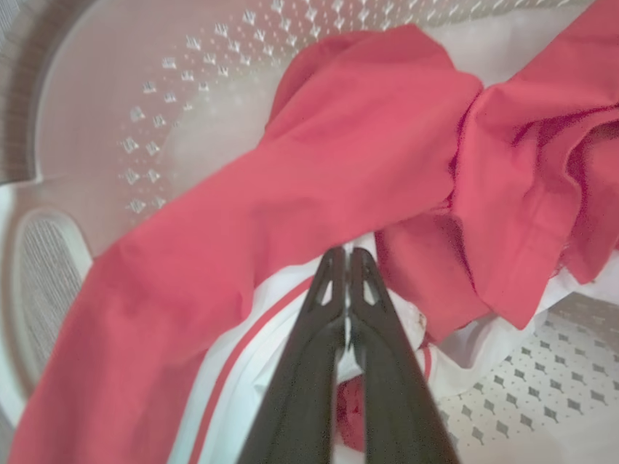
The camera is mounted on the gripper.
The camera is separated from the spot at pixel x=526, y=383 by 0.196 m.
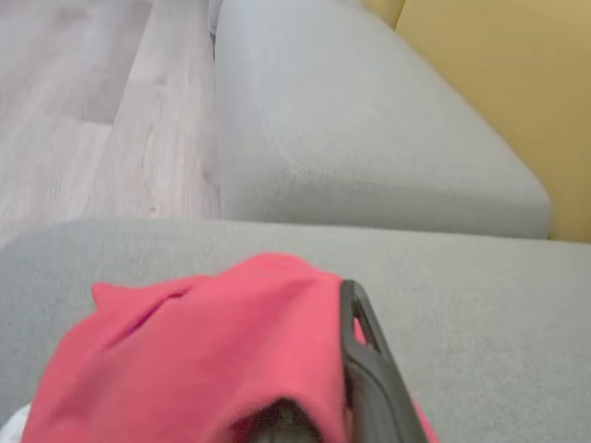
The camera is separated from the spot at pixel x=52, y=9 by 1.617 m.
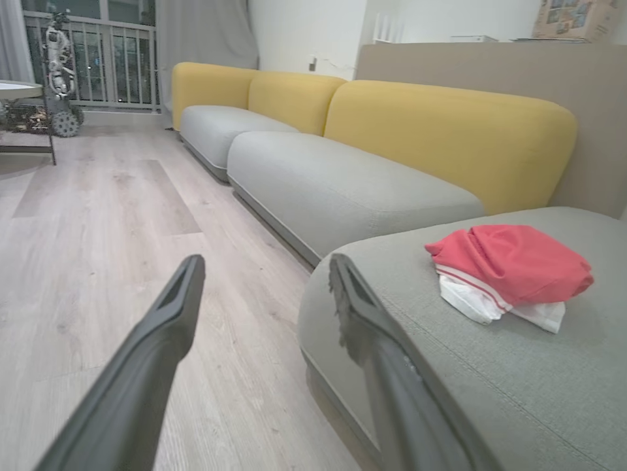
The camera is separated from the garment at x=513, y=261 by 0.468 m.
